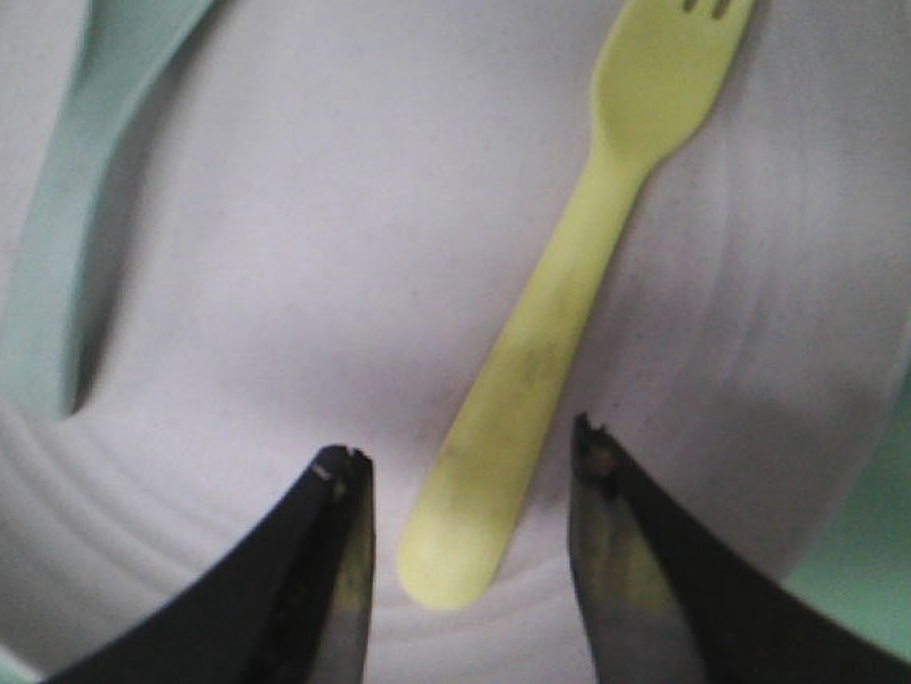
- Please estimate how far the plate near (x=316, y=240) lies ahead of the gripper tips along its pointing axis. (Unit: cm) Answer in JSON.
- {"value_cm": 7.3}
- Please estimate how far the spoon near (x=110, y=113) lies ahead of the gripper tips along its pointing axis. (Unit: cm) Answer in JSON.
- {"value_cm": 6.9}
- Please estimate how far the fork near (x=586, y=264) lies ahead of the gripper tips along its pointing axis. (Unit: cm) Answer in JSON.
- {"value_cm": 5.8}
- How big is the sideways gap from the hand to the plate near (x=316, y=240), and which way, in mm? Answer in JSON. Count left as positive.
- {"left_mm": 35}
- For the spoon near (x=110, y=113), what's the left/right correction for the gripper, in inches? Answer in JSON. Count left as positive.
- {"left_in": 3.0}
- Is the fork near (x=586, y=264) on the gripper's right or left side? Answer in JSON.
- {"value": "right"}
